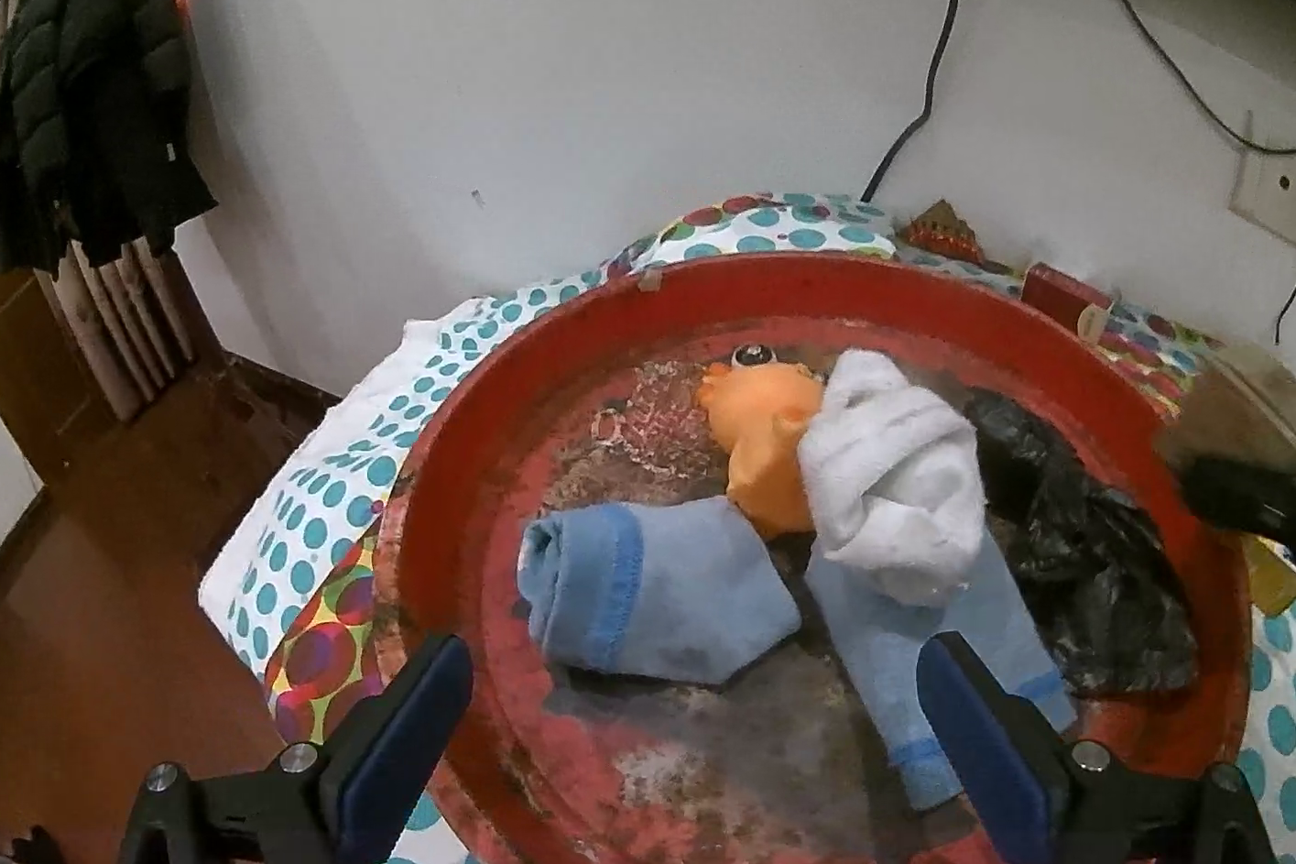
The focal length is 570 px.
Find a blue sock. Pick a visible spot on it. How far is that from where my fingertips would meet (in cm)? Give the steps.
Where the fingertips would meet: at (694, 626), depth ≈ 13.1 cm
Blue sock: at (679, 594), depth ≈ 15.0 cm
Forward = object depth − fingertip depth = 15.0 − 13.1 = 1.9 cm
Right of the fingertips ≈ -0.4 cm
Down from the fingertips ≈ -0.4 cm
Distance = √(forward² + right² + down²) = √(1.9² + (-0.4)² + (-0.4)²) = 2.0 cm
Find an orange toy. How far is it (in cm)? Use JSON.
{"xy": [750, 399], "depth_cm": 19.9}
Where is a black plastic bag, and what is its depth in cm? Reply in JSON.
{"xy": [1086, 557], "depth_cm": 15.5}
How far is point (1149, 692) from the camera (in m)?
0.14
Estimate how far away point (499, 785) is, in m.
0.14
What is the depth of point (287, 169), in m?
0.69
